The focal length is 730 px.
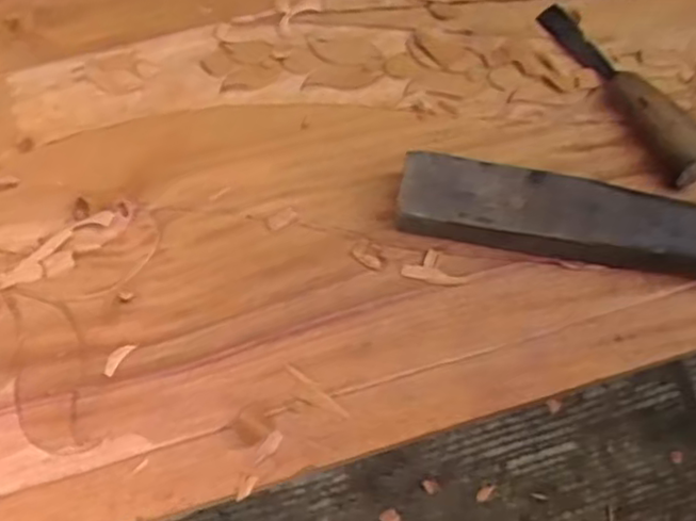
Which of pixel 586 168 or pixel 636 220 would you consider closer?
pixel 636 220

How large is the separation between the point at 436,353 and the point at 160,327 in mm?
210

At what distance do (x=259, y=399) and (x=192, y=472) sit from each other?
68 mm

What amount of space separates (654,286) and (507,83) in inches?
8.29

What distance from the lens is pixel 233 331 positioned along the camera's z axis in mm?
557

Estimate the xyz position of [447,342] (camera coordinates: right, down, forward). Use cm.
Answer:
(7.5, 6.2, 55.0)

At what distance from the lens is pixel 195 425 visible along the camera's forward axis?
21.11 inches

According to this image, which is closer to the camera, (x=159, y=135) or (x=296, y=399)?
(x=296, y=399)

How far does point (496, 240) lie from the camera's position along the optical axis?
56.7 centimetres

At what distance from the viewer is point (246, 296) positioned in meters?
0.568

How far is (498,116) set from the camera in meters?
0.617

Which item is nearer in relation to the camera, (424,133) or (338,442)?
(338,442)

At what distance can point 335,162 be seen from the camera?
607 mm

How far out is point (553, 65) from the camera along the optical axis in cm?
63.1

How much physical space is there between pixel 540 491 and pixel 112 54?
1.094m

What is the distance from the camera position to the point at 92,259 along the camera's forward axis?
0.583m

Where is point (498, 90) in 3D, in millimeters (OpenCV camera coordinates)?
(130, -147, 627)

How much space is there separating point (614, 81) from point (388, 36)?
19.8 cm

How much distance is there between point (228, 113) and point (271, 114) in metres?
0.037

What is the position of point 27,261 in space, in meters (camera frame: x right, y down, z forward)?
(-0.252, 0.001, 0.581)

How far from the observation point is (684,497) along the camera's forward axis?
4.347 ft
